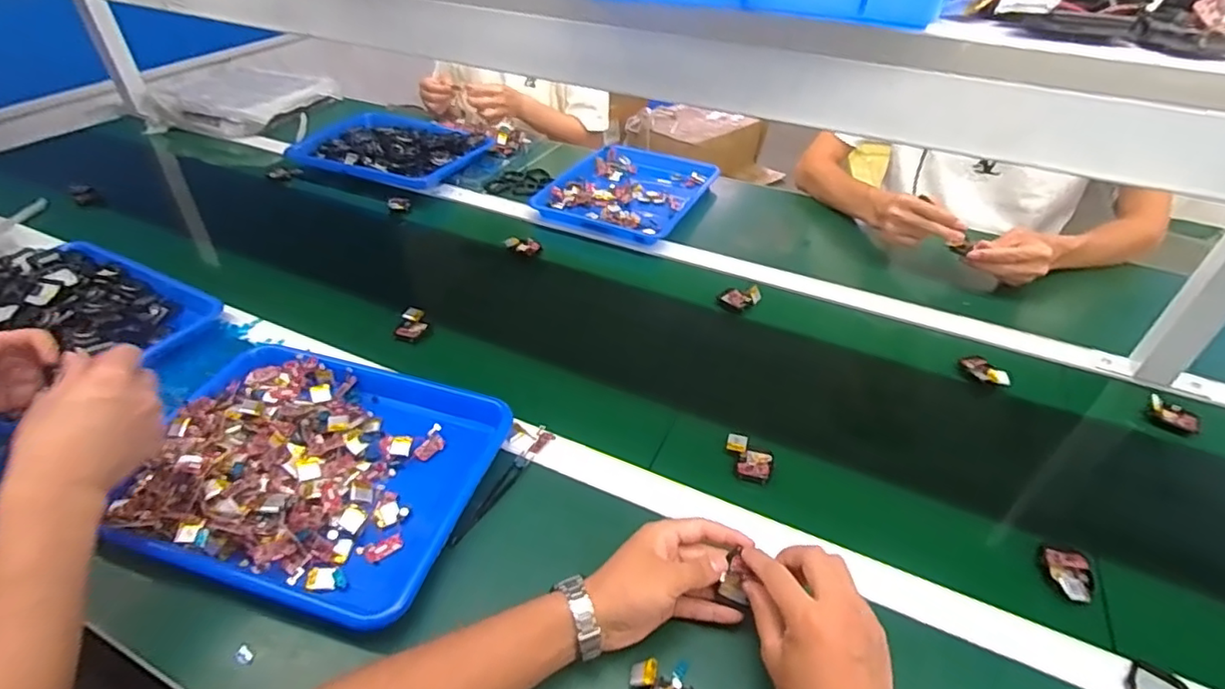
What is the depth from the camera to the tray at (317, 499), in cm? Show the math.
Opposite edges: (171, 424), (455, 526)
Physical size across the view ≈ 29.2 cm
Size in the image = sqrt((455 - 171)^2 + (526 - 424)^2) = 302 px
Focal length ≈ 590 px
Distance = focal length * physical size / size in the image = 590 * 29.2 / 302 = 57.0 cm
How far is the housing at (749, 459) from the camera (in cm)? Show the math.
Opposite edges: (744, 435), (744, 480)
Physical size across the view ≈ 4.7 cm
Size in the image = 480 - 435 = 45 px
Distance = focal length * physical size / size in the image = 590 * 4.7 / 45 = 61.6 cm
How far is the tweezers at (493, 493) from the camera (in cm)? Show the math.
Opposite edges: (516, 454), (449, 547)
Physical size across the view ≈ 11.1 cm
Size in the image = sqrt((516 - 449)^2 + (547 - 454)^2) = 115 px
Distance = focal length * physical size / size in the image = 590 * 11.1 / 115 = 56.9 cm
